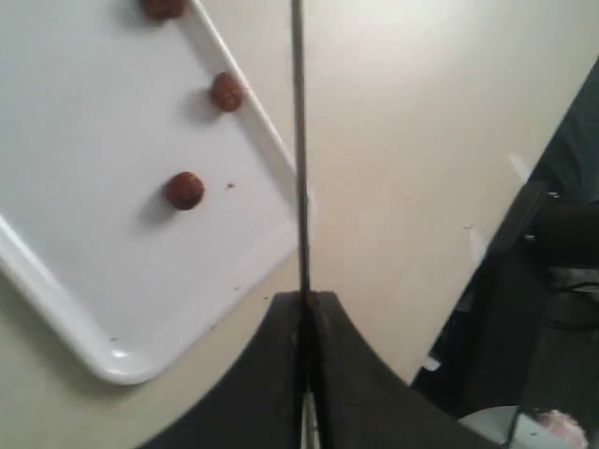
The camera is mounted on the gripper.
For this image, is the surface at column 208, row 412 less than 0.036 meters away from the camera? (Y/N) N
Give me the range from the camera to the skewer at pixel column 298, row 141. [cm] ~35.8 centimeters
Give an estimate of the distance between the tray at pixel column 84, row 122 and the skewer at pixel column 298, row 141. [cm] ~15.1 centimeters
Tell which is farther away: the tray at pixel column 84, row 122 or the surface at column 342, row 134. the surface at column 342, row 134
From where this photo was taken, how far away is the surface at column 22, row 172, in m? ~0.255 meters
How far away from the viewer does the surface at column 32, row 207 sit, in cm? ~25.7 centimeters
